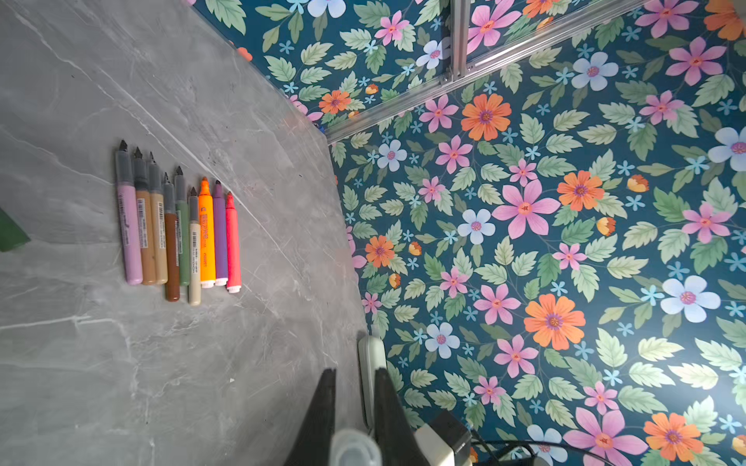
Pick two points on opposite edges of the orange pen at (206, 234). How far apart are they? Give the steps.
Real size ≈ 12.2 cm
Edges: (204, 177), (208, 287)
Size in pixels = √((208 − 204)² + (287 − 177)²) = 110 px
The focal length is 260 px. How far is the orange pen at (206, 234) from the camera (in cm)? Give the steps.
Depth = focal length × real size ÷ size in pixels = 260 × 12.2 ÷ 110 = 28.8 cm
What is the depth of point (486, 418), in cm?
65.1
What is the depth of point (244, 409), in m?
0.291
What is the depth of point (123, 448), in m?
0.190
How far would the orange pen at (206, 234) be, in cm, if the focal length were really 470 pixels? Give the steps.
Depth = focal length × real size ÷ size in pixels = 470 × 12.2 ÷ 110 = 52.1 cm
